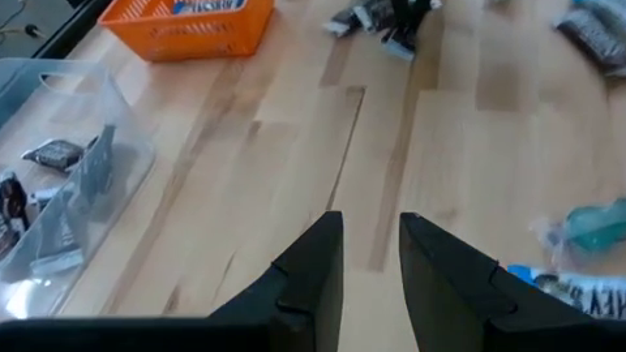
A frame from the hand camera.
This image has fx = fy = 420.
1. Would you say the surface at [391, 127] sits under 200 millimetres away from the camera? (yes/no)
no
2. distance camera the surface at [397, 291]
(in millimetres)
242
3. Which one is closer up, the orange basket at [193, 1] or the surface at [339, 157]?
surface at [339, 157]
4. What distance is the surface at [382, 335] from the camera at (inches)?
9.1
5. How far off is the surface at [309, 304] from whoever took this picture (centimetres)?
6.2
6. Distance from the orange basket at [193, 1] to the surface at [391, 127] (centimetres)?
29.1
